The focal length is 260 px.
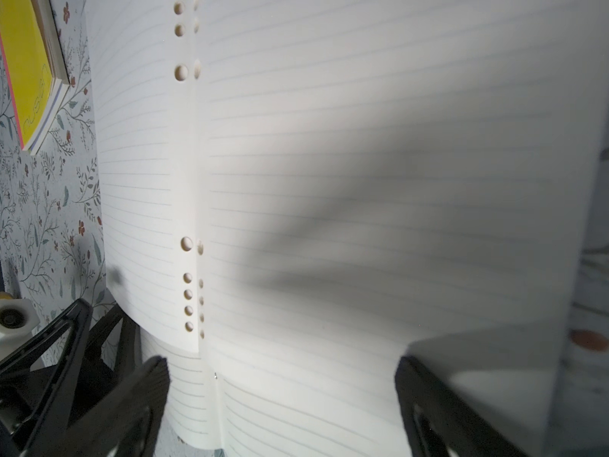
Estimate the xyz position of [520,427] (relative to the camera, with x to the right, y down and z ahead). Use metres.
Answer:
(0.069, 0.059, 0.088)

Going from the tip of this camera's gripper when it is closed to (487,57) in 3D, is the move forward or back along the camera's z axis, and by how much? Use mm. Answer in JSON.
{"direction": "back", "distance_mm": 19}

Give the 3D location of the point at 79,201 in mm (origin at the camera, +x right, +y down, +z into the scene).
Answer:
(-243, -27, 256)

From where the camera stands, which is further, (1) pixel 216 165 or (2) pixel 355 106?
(1) pixel 216 165

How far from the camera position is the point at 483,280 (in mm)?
88

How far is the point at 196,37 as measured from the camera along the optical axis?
11.8cm

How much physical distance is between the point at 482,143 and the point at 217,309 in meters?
0.13

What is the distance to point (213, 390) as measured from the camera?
0.16 meters

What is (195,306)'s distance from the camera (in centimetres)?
14.5

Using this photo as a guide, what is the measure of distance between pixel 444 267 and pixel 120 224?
0.20 m

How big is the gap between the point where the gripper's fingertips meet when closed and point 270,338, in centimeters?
3.2

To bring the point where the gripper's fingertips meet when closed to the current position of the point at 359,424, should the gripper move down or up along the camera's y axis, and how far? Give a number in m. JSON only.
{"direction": "down", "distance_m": 0.030}

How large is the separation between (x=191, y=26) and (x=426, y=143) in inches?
4.71

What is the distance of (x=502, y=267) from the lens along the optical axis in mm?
85

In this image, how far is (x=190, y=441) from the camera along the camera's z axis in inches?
6.87

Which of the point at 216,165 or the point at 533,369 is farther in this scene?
the point at 216,165

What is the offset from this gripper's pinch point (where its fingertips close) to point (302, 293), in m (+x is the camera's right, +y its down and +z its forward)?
(0.005, -0.022, 0.019)

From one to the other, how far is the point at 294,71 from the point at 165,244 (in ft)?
0.37

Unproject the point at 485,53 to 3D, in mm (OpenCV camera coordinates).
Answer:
(51, -47, 77)

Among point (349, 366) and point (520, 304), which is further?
point (349, 366)

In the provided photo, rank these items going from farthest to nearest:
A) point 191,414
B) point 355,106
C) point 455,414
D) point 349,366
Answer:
point 191,414 → point 349,366 → point 355,106 → point 455,414

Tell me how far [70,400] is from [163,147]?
0.490 ft

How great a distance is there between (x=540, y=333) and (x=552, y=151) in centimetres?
5.0

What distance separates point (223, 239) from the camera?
12.6 cm

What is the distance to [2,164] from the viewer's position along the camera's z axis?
408 millimetres

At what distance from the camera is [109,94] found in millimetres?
166

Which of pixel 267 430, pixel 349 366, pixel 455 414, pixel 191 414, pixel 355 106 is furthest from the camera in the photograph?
pixel 191 414
